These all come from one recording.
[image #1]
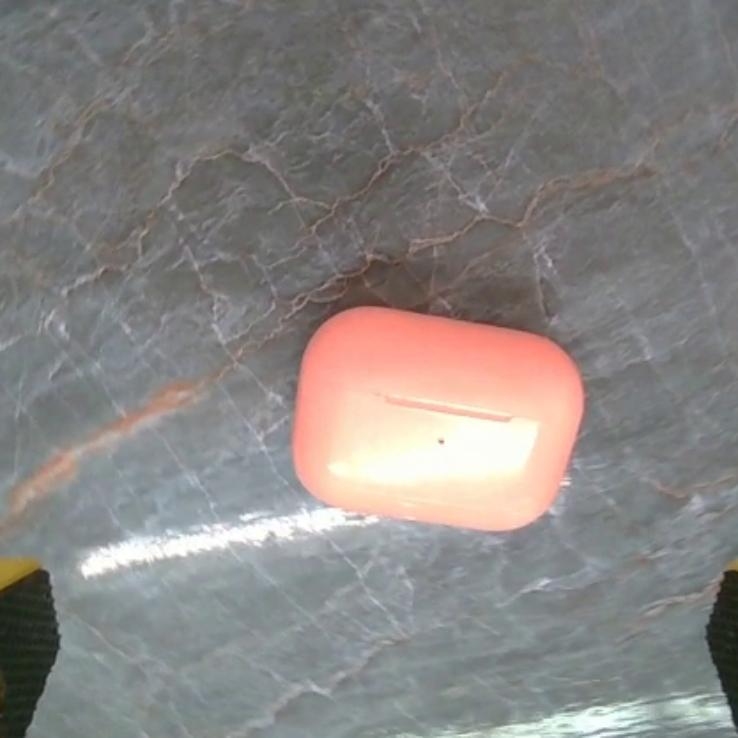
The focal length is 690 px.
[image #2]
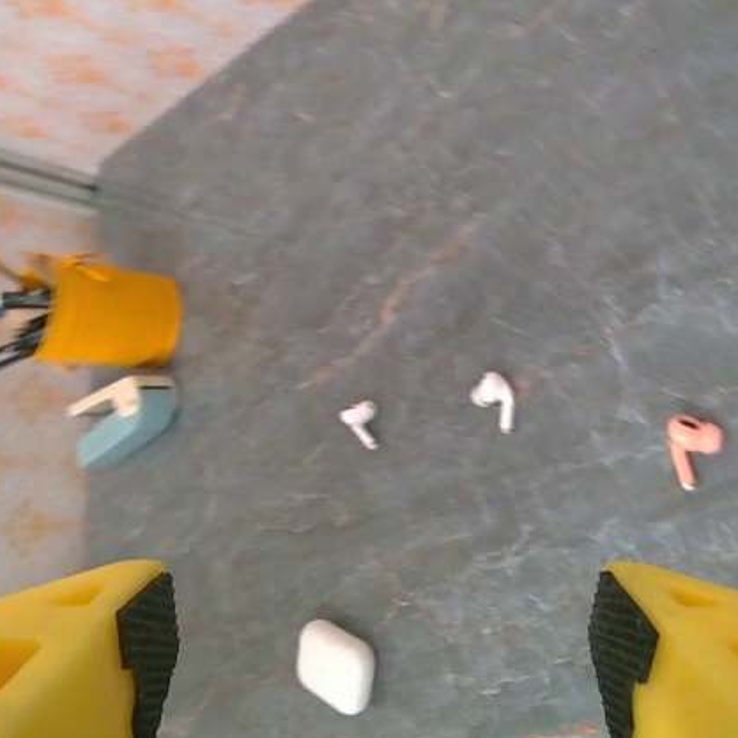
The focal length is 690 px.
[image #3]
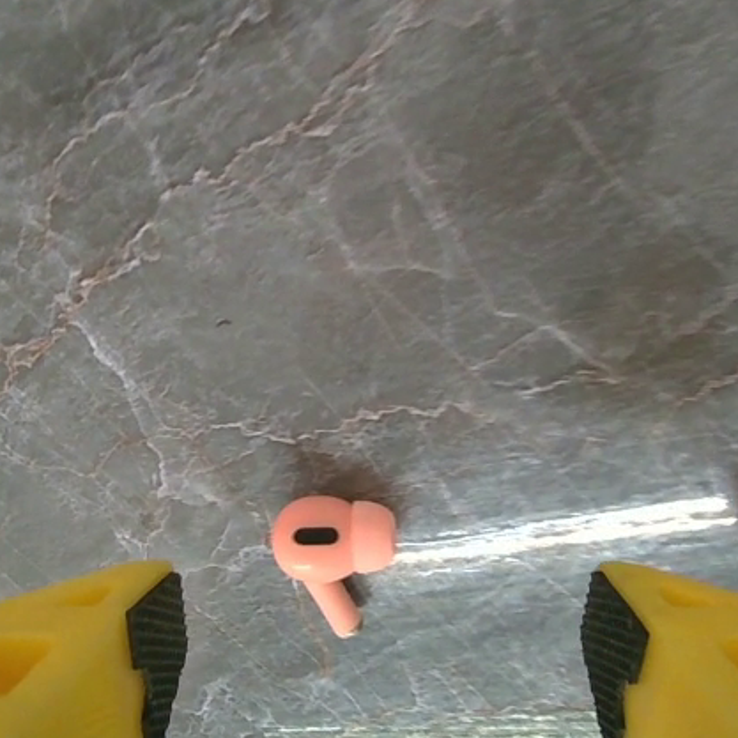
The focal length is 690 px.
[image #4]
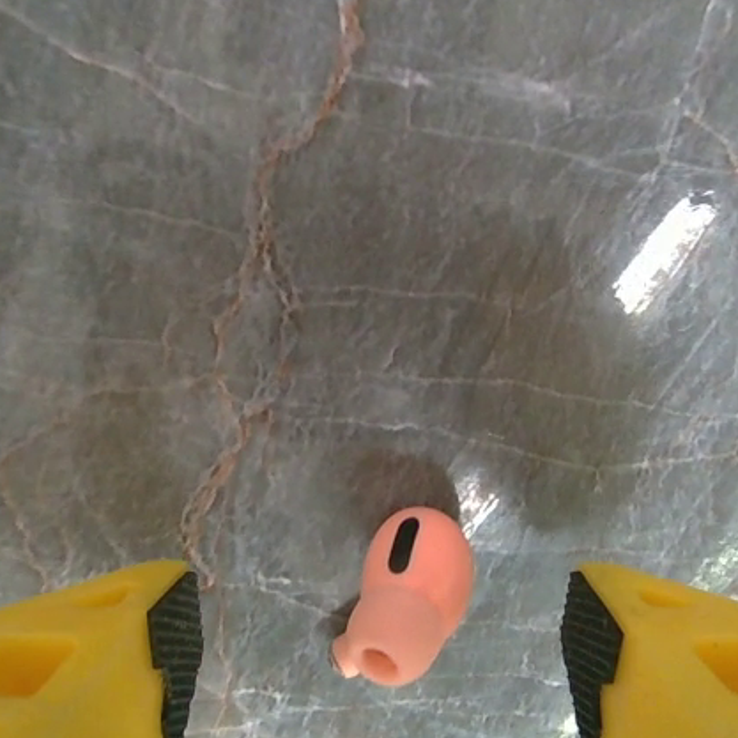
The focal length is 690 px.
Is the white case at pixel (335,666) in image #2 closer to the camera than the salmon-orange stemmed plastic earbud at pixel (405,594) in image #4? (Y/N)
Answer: N
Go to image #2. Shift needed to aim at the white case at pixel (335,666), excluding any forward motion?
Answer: left by 2.8 centimeters / down by 29.7 centimeters
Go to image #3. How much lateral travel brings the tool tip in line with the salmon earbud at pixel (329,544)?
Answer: left by 0.9 centimeters
